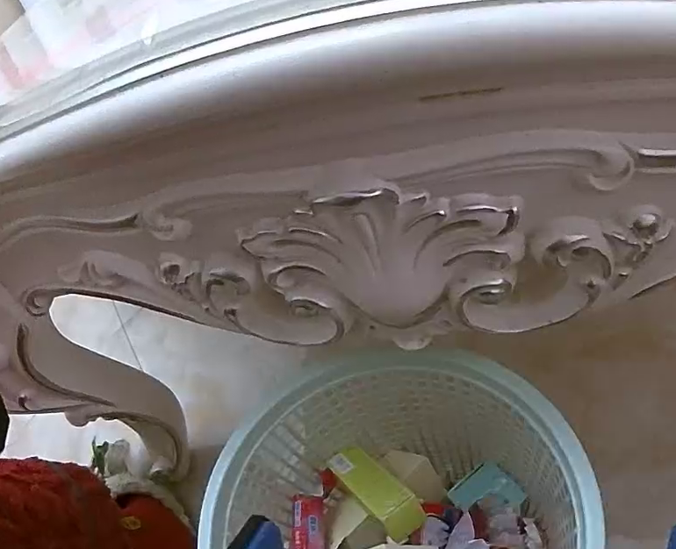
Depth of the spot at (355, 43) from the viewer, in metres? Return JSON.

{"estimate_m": 0.132}

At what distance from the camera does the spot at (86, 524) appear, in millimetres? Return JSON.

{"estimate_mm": 384}

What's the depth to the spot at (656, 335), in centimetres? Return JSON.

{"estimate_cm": 51.6}

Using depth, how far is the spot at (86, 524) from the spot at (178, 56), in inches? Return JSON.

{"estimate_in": 15.3}

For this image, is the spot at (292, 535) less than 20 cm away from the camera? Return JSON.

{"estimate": false}

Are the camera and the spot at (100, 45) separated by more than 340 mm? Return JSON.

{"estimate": false}

